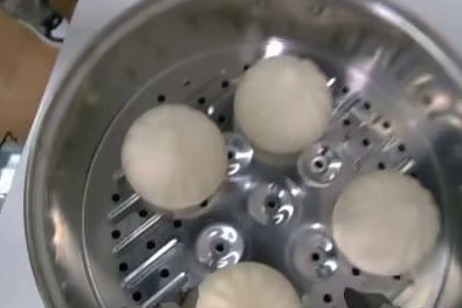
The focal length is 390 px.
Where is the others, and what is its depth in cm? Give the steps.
Position in the image: (282, 102)
Edges: (283, 55), (283, 154)
Span in the image = 154 − 55 = 99 px
Physical span ≈ 7.2 cm
Distance = focal length × physical span / span in the image = 390 × 7.2 / 99 = 28.4 cm
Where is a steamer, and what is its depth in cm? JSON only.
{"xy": [63, 162], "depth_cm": 24.7}
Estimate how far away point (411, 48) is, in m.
0.270
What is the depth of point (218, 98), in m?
0.315
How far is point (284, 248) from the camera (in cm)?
28.9
